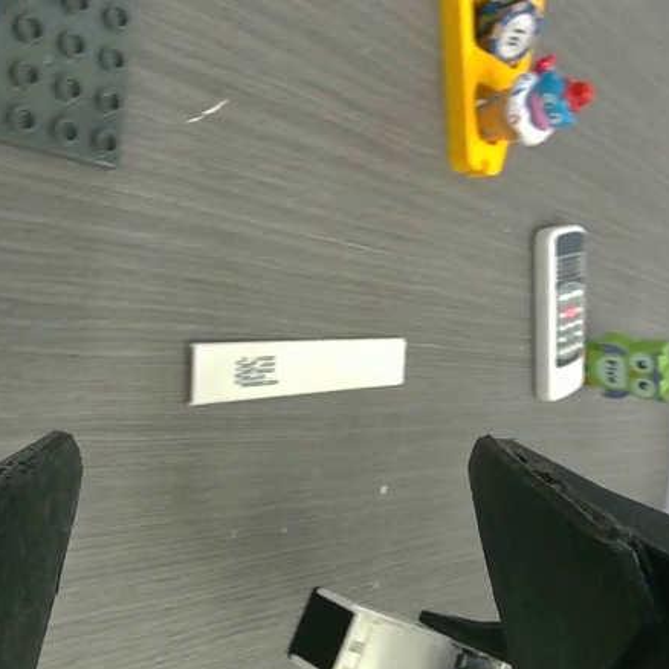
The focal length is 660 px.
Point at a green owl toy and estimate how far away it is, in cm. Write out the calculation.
Location: (630, 365)
Opposite edges: (629, 394), (632, 339)
Span in the image = sqrt((632 - 629)**2 + (394 - 339)**2) = 55 px
Real span ~ 4.7 cm
Distance = focal length * real span / span in the image = 660 * 4.7 / 55 = 56.4 cm
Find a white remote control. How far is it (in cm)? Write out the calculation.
Location: (562, 240)
Opposite edges: (560, 226), (560, 399)
Span in the image = 399 - 226 = 173 px
Real span ~ 13.4 cm
Distance = focal length * real span / span in the image = 660 * 13.4 / 173 = 51.1 cm
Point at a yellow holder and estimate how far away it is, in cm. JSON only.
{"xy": [477, 75], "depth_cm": 40.0}
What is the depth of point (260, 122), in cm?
31.6
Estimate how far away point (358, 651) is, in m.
0.250
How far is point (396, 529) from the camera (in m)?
0.423
